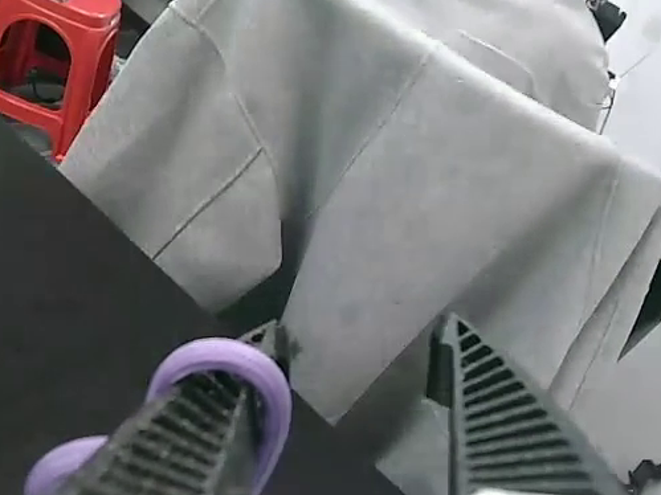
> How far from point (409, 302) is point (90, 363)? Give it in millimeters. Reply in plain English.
The vector from point (90, 363) to point (409, 302) has a length of 293 mm.
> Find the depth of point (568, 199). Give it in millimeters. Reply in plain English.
From where the picture was taken, point (568, 199) is about 507 mm away.
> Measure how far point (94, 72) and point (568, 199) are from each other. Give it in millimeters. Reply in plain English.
Point (94, 72) and point (568, 199) are 1362 mm apart.
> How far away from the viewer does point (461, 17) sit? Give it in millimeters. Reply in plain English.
The distance from the camera to point (461, 17) comes out to 651 mm.
